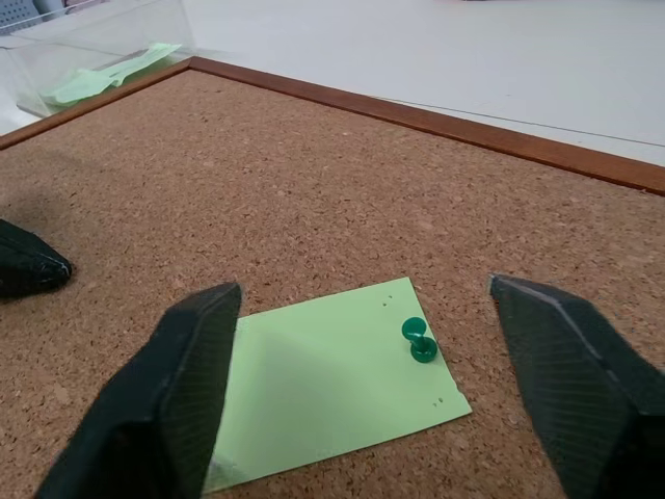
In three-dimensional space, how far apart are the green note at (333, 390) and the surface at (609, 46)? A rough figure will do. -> About 324 mm apart.
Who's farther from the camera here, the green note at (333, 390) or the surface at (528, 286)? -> The green note at (333, 390) is the farther one.
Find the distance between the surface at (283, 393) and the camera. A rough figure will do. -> The depth is 114 mm.
